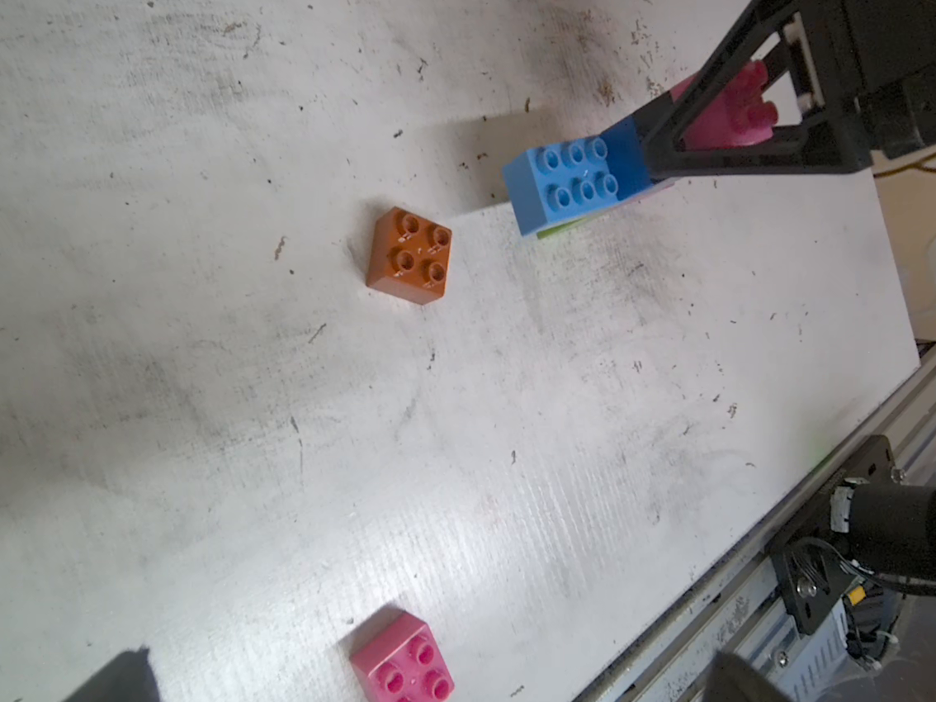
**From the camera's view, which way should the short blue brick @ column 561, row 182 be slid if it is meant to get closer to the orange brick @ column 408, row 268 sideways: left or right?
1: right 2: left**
2

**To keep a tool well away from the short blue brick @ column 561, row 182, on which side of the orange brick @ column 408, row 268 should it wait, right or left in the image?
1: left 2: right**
1

